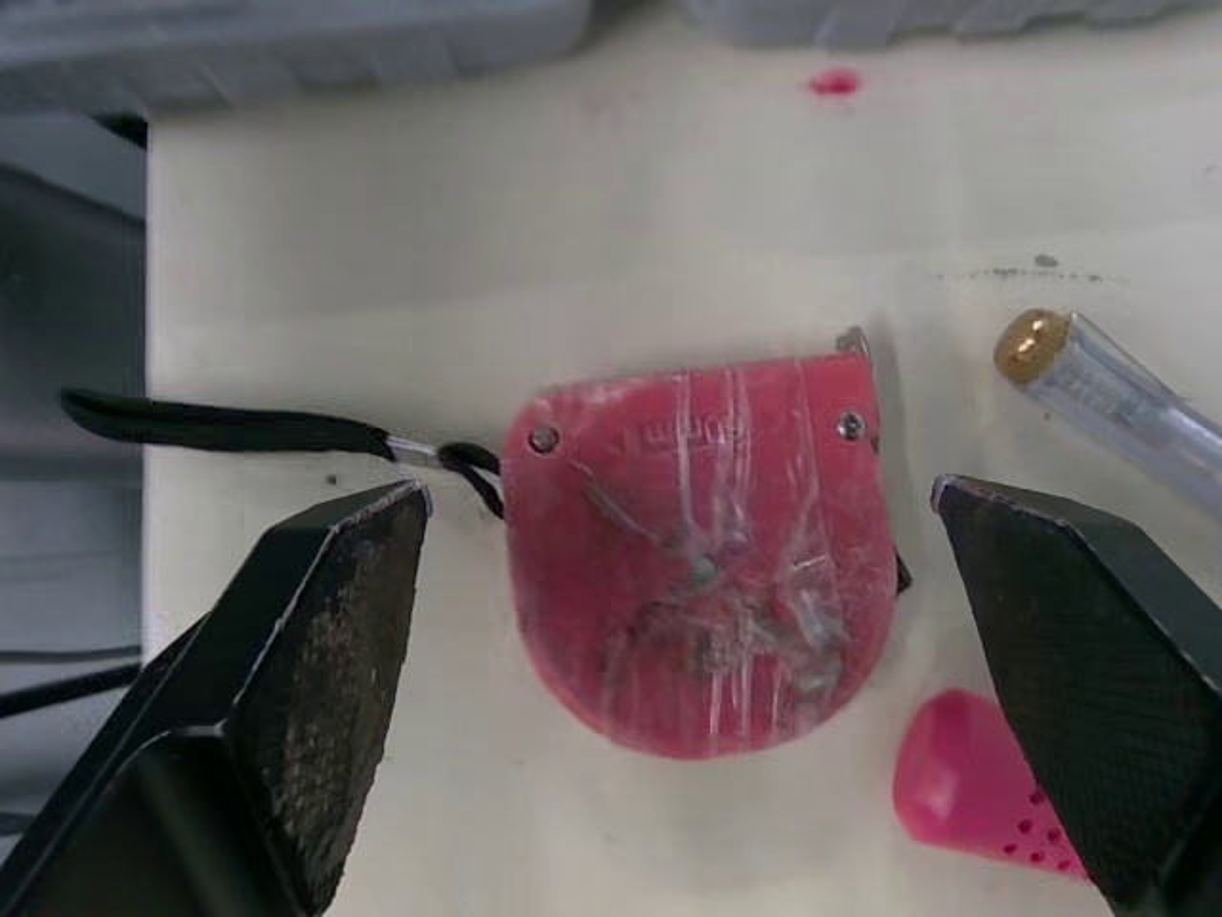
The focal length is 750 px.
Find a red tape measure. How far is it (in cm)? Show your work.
Pixel: (701, 551)
Edge pixels: (682, 372), (727, 755)
Apparent span = sqrt((727 - 682)^2 + (755 - 372)^2) = 386 px
Real span ≈ 5.4 cm
Distance from the camera = focal length * real span / apparent span = 750 * 5.4 / 386 = 10.5 cm
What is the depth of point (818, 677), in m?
0.104
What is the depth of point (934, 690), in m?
0.119
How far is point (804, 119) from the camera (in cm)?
13.0
